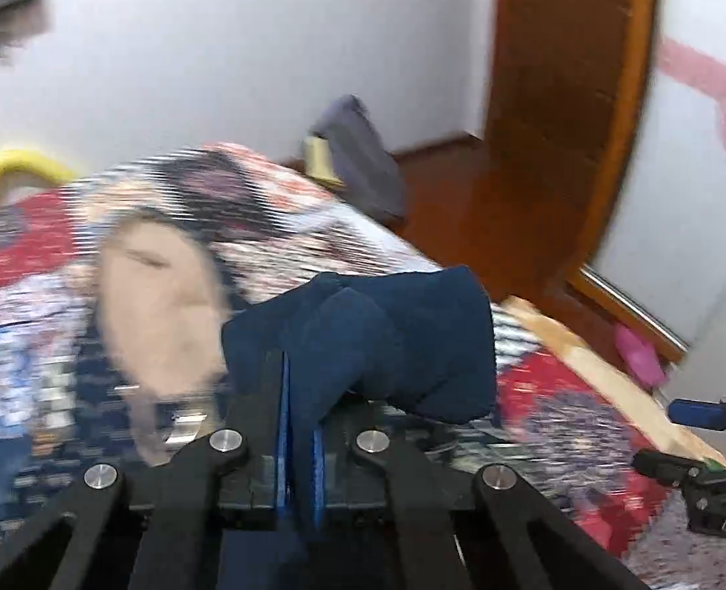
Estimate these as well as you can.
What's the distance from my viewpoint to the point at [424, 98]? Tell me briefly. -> Roughly 175.5cm.
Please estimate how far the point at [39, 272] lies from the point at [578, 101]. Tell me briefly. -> They're about 195.0cm apart.
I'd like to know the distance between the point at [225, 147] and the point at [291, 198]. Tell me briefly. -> Best guess: 18.4cm.
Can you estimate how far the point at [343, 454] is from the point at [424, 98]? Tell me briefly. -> Somewhere around 195.4cm.
